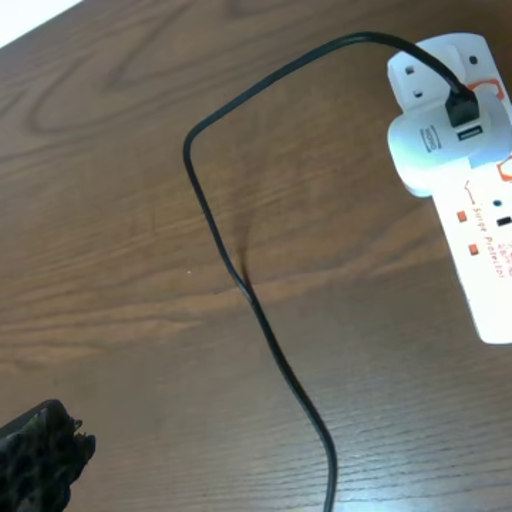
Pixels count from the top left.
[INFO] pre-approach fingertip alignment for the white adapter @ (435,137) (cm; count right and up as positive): [8.6, 2.1]
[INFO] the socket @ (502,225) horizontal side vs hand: right
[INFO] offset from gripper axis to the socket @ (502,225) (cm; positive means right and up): [13.0, -3.0]
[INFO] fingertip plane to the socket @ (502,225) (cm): 19.2
